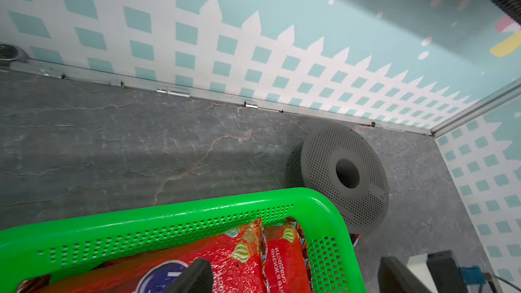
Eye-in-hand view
Should someone push the grey spool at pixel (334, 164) leftward, as the camera sees it, to bring it within the gripper's reach? -> Yes
Of the two sideways gaps around the green basket at pixel (61, 248), is the gap to the left border the larger one? -> No
From the camera's point of view, which way should the gripper move to get away from the grey spool, left or right? -> Left
